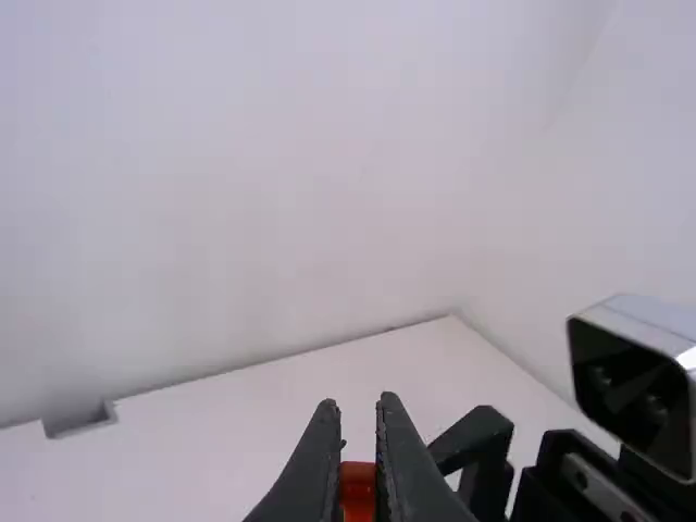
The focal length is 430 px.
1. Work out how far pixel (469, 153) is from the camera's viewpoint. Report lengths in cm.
I'd estimate 74.5 cm.
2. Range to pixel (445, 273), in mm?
The camera is 926 mm from pixel (445, 273).
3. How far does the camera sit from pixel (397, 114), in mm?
Pixel (397, 114) sits about 580 mm away.
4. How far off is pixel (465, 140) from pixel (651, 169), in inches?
Straight line: 13.9 in.
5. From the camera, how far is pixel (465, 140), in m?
Maybe 0.720 m.
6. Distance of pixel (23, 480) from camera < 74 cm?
yep
